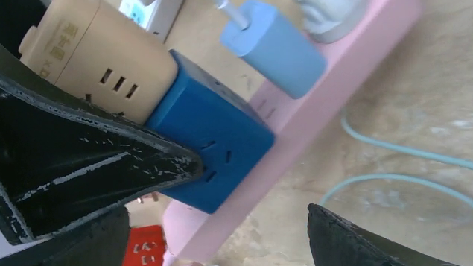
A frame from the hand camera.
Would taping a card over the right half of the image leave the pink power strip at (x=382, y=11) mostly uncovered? no
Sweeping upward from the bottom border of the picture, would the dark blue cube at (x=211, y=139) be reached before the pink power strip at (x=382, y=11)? yes
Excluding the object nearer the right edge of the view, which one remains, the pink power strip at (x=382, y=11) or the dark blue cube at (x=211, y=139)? the dark blue cube
